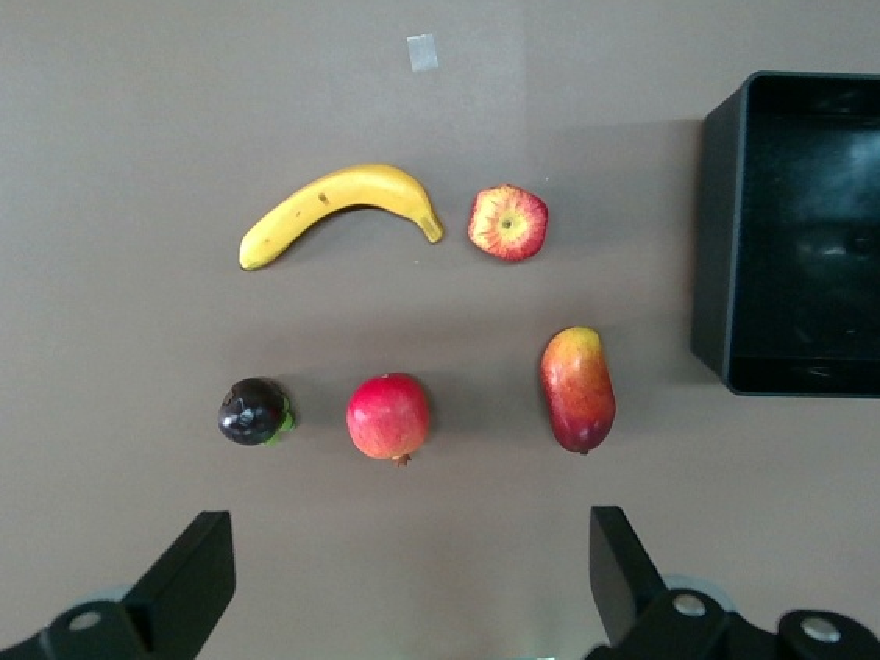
**Question:** from the fingertips, is the apple near (507, 222) under 58 centimeters away
(yes/no)
**Answer:** Yes

